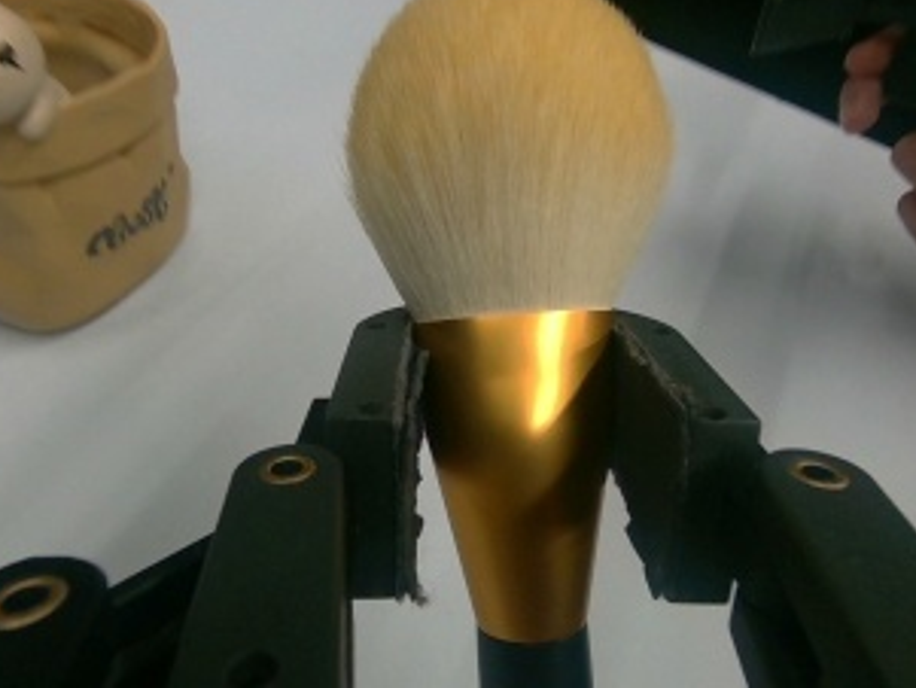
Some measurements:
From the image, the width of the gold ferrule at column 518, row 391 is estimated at 2.2 cm.
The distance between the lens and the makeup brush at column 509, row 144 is 7.5 cm.
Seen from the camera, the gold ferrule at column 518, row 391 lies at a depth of 8.1 cm.
